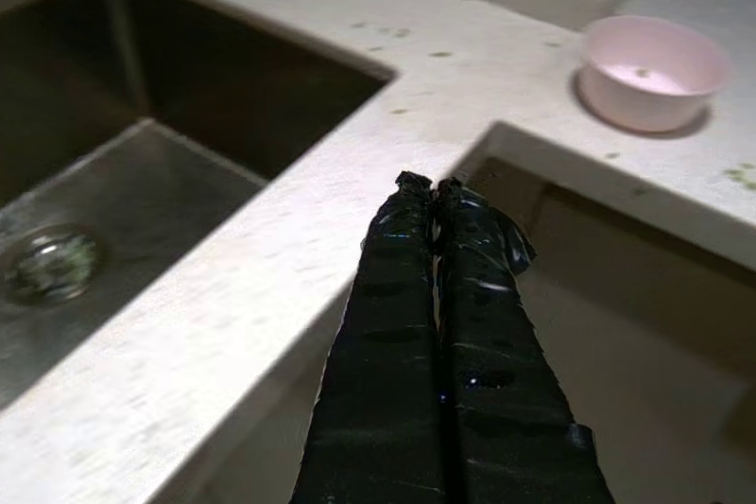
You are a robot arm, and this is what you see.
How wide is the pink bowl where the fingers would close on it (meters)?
0.119
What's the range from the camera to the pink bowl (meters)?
0.556
